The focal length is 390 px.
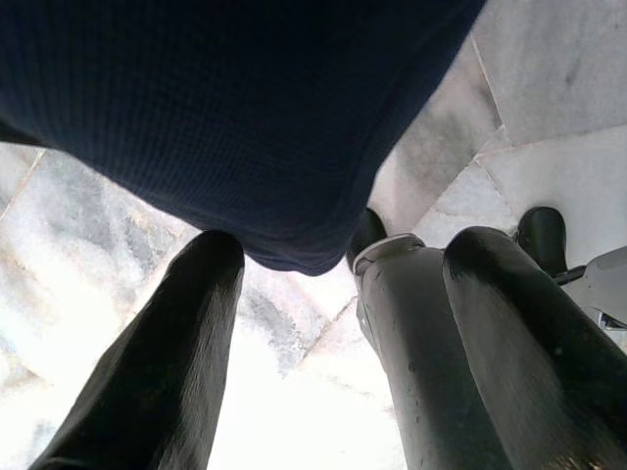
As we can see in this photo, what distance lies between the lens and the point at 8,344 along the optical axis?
699 millimetres

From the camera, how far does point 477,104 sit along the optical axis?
56.8cm

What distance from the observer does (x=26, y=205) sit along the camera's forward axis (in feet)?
2.146

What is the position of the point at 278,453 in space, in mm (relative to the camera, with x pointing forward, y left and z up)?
(691, 63, -384)

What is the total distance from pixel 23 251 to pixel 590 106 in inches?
36.72

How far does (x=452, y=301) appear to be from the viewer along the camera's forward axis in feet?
0.326

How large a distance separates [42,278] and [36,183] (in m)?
0.164

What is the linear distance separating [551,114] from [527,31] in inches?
4.77

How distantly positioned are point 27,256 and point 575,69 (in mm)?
917

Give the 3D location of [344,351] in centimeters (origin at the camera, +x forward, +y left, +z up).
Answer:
(64.5, -4.9, -18.7)

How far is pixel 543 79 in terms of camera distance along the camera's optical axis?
558mm

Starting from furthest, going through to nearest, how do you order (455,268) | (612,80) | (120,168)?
1. (612,80)
2. (455,268)
3. (120,168)

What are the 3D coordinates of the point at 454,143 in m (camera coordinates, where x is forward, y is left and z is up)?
(0.578, -0.207, 0.139)

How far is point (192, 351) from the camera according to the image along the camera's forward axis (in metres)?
0.062

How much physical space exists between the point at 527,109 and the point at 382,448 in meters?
0.599

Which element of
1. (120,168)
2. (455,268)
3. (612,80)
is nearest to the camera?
(120,168)

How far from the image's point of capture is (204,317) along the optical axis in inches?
2.68

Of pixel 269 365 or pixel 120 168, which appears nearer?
pixel 120 168

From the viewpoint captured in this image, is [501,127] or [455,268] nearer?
[455,268]

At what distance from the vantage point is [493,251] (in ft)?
0.284

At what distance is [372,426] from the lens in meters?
0.672

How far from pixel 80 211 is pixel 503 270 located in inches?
28.00

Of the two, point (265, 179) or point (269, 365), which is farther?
point (269, 365)
